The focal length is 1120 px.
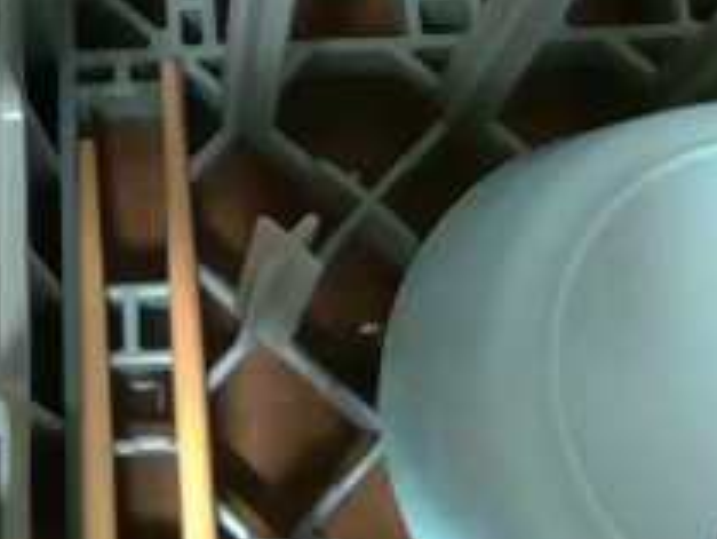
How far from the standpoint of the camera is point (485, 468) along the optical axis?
0.190 m

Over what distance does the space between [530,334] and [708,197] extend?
38mm

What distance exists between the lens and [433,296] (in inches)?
8.33

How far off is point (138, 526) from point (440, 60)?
0.442ft

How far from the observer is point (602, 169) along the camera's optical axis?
197 millimetres

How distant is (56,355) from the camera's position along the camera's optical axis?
243mm

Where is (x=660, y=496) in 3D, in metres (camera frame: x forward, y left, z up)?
(0.183, -0.044, -0.034)

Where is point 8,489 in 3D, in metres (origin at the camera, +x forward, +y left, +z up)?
(0.184, 0.059, -0.038)

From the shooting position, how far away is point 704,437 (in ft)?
0.610

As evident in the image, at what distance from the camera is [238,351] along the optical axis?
0.842 feet

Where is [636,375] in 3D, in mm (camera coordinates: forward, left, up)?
(187, -42, -16)

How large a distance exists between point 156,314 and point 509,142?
0.093m

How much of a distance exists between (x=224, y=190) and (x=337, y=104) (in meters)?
0.037

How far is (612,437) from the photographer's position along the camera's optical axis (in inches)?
7.26

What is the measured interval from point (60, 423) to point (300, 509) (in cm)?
6.1

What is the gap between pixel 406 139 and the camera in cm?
28.4

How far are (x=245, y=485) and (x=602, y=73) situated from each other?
134 mm

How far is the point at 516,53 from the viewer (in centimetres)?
23.6
